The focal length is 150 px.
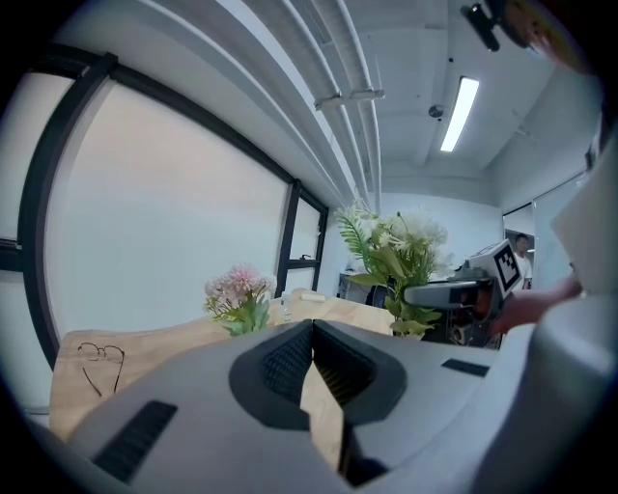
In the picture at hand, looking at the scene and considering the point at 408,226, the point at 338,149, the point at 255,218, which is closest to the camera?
the point at 408,226

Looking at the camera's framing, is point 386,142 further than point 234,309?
Yes

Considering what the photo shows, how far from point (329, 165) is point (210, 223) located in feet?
4.187

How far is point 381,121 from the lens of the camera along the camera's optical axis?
1762 millimetres

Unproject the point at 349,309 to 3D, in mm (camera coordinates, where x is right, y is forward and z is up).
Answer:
(259, 884, -402)

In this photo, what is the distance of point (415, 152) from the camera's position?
7.259ft

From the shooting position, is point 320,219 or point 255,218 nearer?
point 255,218

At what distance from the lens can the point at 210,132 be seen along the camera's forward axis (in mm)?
665

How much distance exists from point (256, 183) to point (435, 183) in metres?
3.365

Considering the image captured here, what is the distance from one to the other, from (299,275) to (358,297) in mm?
1499

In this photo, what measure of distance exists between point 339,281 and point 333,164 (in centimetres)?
189.5

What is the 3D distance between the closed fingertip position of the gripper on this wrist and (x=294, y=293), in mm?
997

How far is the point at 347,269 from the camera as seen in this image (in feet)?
9.140

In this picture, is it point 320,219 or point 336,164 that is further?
point 320,219

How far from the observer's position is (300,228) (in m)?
1.709

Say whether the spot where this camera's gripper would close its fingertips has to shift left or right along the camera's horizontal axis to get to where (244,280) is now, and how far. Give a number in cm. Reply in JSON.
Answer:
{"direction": "left", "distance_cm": 12.4}

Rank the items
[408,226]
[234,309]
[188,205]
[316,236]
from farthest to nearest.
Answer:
[316,236] > [188,205] > [234,309] > [408,226]

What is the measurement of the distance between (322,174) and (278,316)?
1.253 meters

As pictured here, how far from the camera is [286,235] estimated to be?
1414mm

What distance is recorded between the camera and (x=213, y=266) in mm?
856

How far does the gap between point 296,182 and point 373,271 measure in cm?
142.8

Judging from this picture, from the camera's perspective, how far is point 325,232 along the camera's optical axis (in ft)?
7.202

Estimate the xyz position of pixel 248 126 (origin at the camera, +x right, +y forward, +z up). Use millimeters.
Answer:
(-385, 732, 771)

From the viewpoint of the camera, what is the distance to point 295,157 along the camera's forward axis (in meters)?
1.049

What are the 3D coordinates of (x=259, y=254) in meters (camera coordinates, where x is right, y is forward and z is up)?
(-0.428, 1.217, -0.059)

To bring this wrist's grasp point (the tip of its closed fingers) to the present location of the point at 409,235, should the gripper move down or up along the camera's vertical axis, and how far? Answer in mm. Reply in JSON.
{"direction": "up", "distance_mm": 67}

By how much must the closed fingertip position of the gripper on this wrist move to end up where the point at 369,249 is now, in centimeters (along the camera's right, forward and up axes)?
(7.0, 7.1, 5.1)
